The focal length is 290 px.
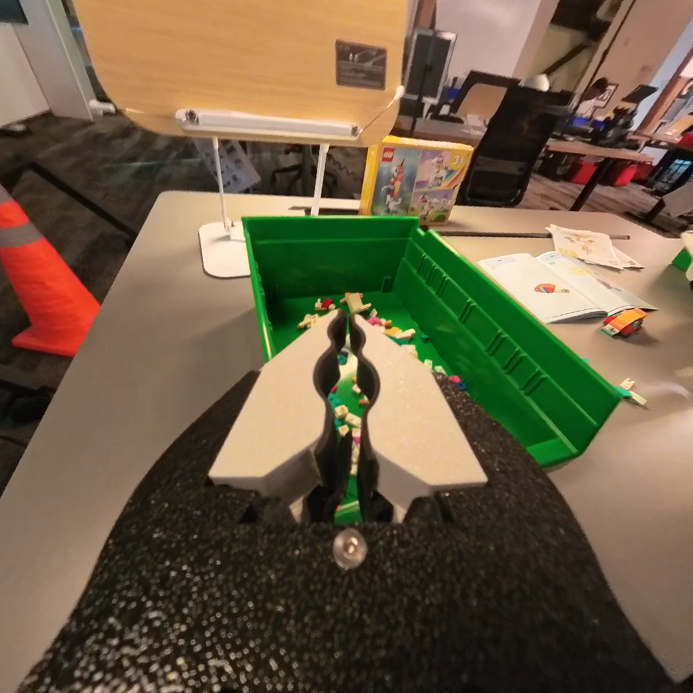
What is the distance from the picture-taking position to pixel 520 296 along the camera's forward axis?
46.0 cm

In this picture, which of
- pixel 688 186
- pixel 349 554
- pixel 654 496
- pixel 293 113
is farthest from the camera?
pixel 688 186

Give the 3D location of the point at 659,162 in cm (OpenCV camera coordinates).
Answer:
(493.2, -290.0, 458.5)

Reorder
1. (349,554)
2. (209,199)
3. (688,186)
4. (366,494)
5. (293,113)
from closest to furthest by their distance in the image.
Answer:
(349,554) < (366,494) < (293,113) < (209,199) < (688,186)

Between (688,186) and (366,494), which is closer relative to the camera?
(366,494)

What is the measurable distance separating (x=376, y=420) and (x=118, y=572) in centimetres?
5.8

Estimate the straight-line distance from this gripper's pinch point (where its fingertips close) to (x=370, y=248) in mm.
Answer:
246

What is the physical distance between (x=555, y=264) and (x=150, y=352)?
25.68 inches

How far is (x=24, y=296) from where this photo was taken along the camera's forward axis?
3.406 ft

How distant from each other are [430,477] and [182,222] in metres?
0.569

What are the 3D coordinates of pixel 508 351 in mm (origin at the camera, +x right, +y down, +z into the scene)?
(141, 5, 253)

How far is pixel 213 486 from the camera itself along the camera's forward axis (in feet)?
0.207

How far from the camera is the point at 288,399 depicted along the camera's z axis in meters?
0.085

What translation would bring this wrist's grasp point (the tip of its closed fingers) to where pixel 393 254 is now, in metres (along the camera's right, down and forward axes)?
(0.062, -0.107, 0.232)

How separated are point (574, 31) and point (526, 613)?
26.405 feet

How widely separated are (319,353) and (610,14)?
800.0cm

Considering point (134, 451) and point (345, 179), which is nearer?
point (134, 451)

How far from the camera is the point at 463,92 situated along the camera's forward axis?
7.243 feet

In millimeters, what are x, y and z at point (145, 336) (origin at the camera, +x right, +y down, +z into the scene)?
(-208, -10, 301)

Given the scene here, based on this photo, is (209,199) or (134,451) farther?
(209,199)

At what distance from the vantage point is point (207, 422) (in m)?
0.078

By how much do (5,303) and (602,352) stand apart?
2107 mm

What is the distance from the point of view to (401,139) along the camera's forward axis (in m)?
0.500

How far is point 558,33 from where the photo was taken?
489.2cm

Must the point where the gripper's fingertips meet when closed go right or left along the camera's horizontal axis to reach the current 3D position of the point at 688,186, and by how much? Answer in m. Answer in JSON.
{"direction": "right", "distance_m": 3.703}

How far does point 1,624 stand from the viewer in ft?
0.494

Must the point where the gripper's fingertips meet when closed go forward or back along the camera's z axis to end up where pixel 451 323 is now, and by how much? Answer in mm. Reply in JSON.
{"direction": "forward", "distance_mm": 161}
